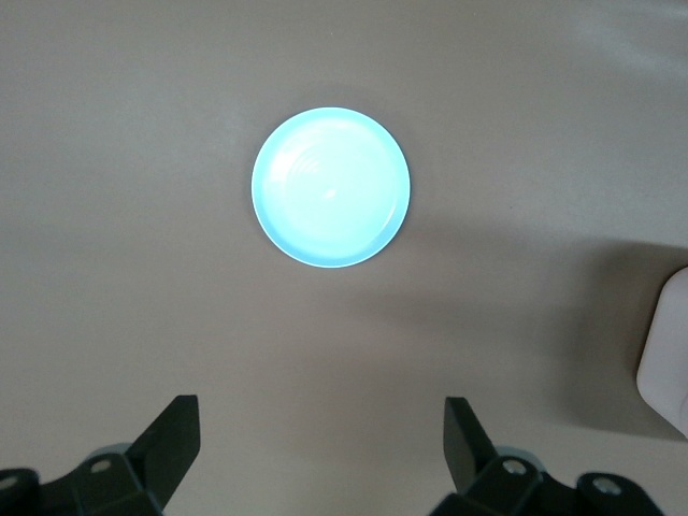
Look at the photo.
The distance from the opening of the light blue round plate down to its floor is 0.010 m.
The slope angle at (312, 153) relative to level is 1 degree.
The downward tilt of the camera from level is 80 degrees.
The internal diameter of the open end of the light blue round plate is 0.173 m.
